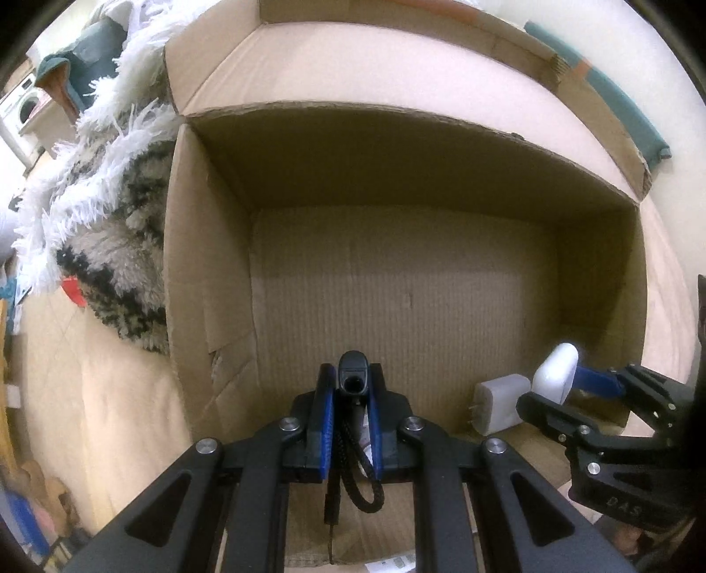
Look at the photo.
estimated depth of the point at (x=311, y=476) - 6cm
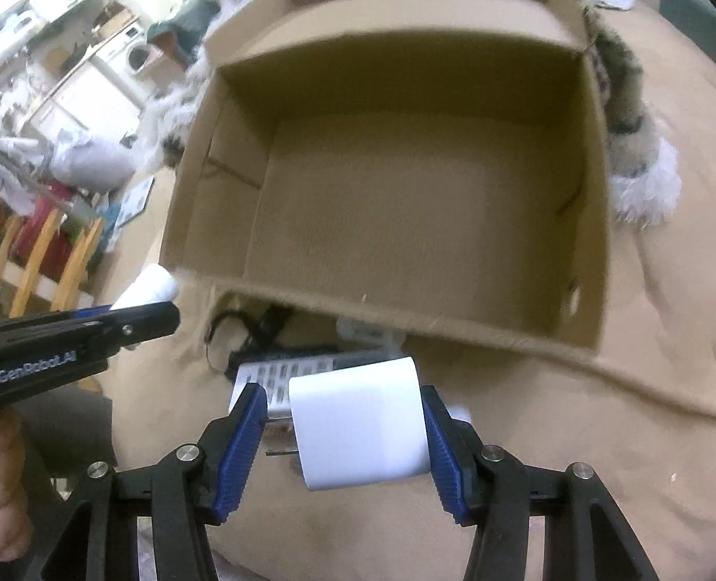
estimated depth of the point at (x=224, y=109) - 23cm
